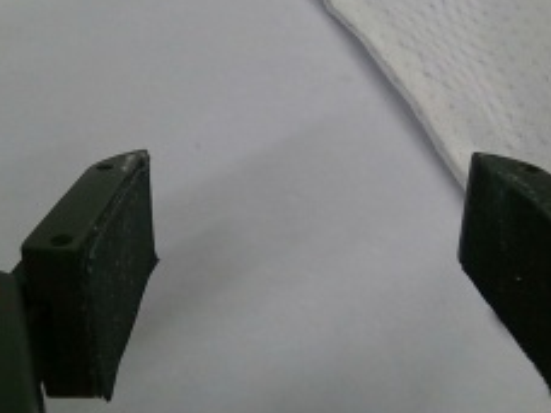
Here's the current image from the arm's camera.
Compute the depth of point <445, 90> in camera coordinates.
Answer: 18.2 centimeters
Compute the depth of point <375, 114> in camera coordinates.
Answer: 17.1 centimeters
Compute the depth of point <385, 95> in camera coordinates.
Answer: 17.4 centimeters
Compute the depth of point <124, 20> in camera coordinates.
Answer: 16.0 centimeters
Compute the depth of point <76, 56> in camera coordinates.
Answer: 15.2 centimeters
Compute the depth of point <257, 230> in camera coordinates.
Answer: 14.6 centimeters
